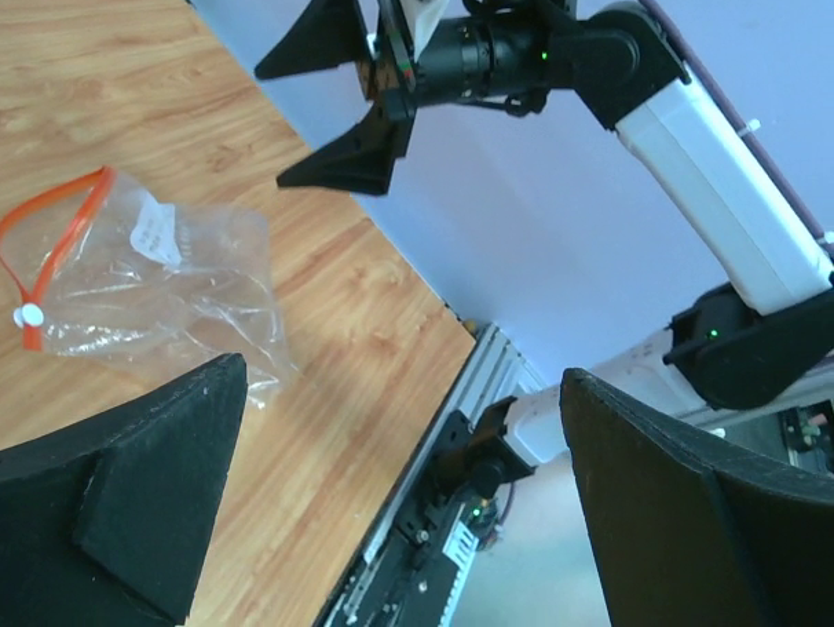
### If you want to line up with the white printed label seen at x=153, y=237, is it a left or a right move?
Looks like left.

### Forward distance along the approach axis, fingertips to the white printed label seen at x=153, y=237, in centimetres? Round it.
24 cm in the pointing direction.

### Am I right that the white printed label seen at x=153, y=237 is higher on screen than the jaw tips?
Yes.

